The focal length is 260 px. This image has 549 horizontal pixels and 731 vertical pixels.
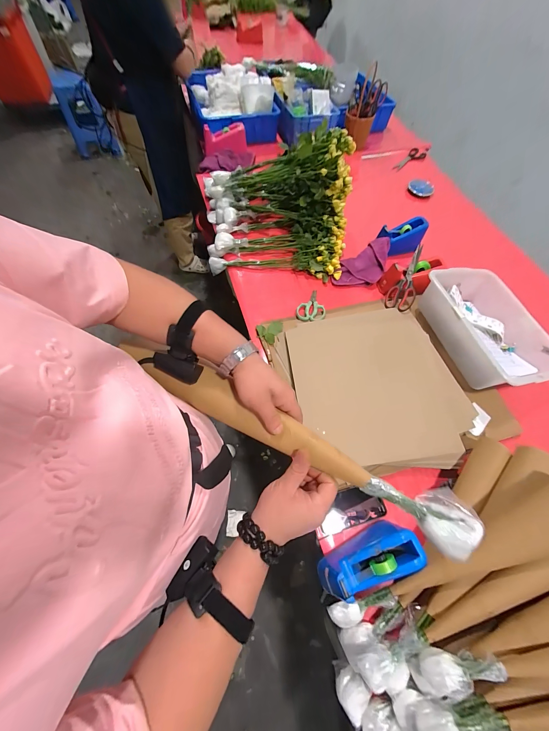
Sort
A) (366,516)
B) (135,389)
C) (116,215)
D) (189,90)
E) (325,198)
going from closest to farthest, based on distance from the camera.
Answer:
(135,389) < (366,516) < (325,198) < (189,90) < (116,215)

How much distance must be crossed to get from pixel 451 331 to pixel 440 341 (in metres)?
0.063

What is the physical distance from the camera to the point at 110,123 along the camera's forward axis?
56.17 inches

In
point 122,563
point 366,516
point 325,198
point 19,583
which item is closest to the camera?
point 19,583

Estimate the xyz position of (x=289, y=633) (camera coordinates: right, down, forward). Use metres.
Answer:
(0.065, 1.169, 1.127)

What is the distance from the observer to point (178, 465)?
292mm

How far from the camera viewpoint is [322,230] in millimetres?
965

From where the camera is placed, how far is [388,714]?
46.3 cm

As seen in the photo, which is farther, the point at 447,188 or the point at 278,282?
the point at 447,188

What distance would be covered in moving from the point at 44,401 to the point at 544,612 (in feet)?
2.658

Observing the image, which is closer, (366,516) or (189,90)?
(366,516)

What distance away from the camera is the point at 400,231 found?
97.9cm

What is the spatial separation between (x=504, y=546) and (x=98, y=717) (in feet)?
2.007

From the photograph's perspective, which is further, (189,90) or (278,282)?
(189,90)

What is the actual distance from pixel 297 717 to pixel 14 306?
1670 mm

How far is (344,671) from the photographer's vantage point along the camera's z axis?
51.3 cm

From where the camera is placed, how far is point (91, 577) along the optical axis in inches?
7.15

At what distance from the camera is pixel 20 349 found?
0.198m

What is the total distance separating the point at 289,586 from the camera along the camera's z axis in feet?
3.923

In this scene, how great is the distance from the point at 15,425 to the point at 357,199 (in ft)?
5.173

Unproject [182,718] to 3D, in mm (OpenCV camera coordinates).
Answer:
(-86, 330, 242)

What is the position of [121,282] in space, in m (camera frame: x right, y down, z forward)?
(-0.193, -0.106, 0.327)

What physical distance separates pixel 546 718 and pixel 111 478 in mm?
731
